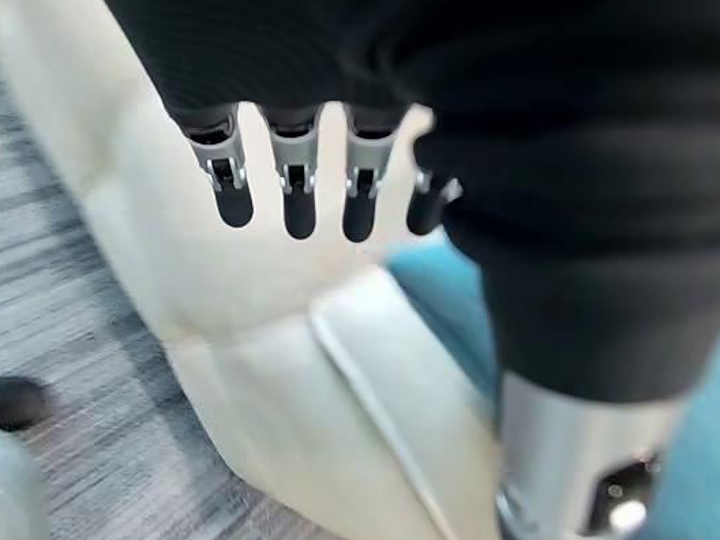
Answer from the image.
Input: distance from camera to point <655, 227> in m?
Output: About 0.044 m
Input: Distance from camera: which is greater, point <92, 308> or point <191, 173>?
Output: Point <92, 308>
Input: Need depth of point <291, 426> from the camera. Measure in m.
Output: About 0.348 m
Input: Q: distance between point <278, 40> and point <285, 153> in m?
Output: About 0.088 m
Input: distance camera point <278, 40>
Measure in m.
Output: About 0.066 m
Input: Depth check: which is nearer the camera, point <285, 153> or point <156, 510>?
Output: Point <285, 153>
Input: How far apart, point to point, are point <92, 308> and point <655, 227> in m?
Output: About 0.628 m
